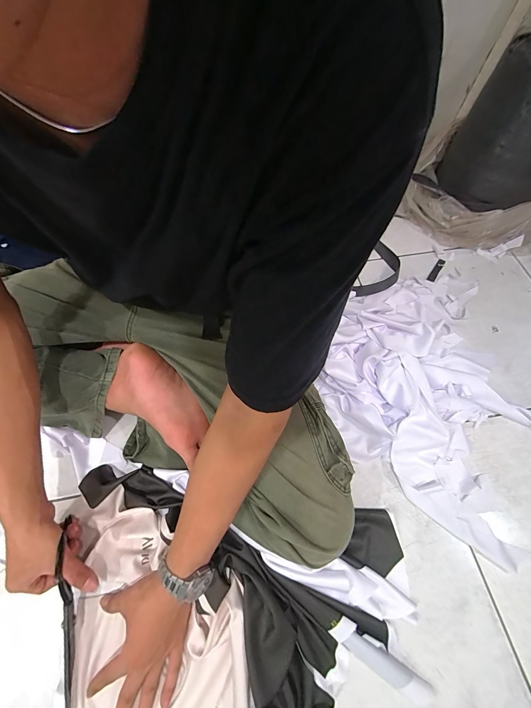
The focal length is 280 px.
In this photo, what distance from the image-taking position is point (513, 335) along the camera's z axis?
0.575 metres

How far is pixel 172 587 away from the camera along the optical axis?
0.328 meters

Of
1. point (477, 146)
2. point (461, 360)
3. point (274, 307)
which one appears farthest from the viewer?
point (477, 146)

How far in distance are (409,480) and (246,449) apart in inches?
12.67

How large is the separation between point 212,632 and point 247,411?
316 mm

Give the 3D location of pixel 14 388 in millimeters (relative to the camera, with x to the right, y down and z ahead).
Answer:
(-310, 42, 345)

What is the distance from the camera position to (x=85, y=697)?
346 millimetres

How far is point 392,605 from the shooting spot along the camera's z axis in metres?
0.387

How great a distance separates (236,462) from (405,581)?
1.097ft

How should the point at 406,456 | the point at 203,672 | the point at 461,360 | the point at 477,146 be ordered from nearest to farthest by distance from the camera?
the point at 203,672
the point at 406,456
the point at 461,360
the point at 477,146

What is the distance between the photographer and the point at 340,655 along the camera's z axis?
1.197 feet

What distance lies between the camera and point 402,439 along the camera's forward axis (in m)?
0.475

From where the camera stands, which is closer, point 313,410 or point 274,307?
point 274,307

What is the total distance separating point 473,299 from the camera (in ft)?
2.027

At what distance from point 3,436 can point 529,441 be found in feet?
2.585

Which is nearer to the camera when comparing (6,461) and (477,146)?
(6,461)

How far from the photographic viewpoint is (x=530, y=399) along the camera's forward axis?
20.10 inches

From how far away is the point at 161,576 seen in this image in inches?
13.30

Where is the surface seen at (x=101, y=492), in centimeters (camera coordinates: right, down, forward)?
(-24.8, 21.0, 42.4)

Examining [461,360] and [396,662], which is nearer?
[396,662]

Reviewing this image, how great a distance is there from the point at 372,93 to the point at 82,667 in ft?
2.128

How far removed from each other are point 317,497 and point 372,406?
218mm

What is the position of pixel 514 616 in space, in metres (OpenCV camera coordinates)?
(0.342, 0.360, 0.384)
